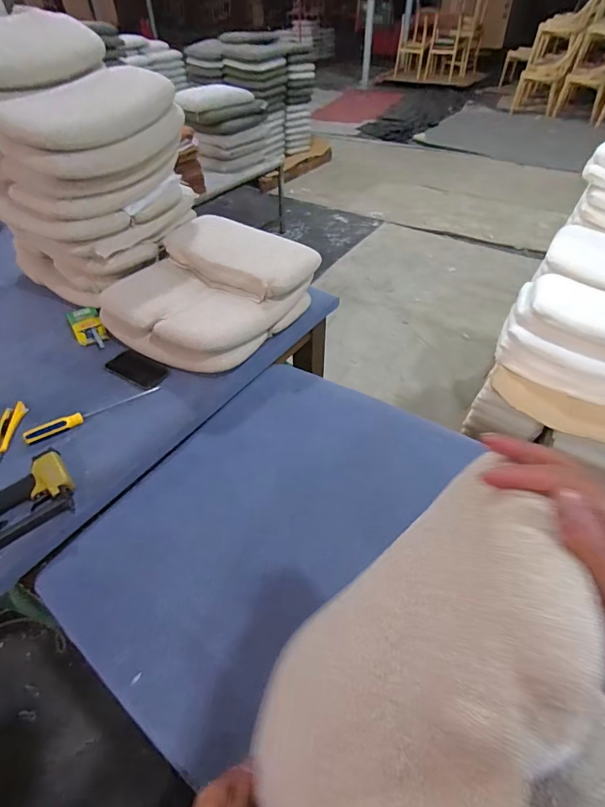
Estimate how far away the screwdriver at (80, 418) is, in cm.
94.5
